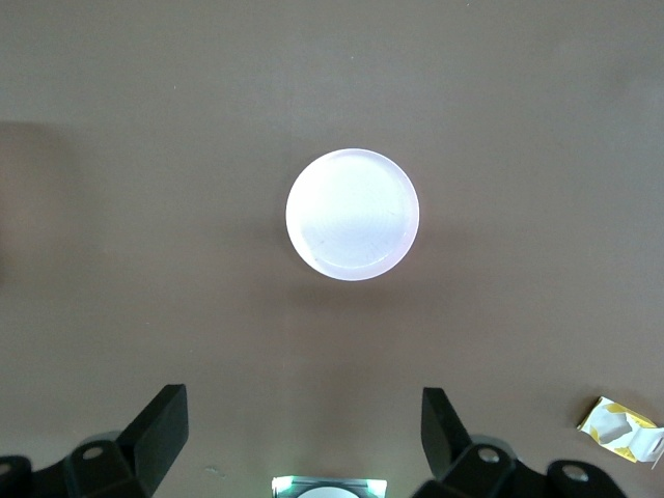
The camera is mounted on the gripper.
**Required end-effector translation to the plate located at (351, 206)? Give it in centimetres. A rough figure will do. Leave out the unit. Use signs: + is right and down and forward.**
4, -7, 41

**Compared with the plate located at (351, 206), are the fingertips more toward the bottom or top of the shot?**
bottom

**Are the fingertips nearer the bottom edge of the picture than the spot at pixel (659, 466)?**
no

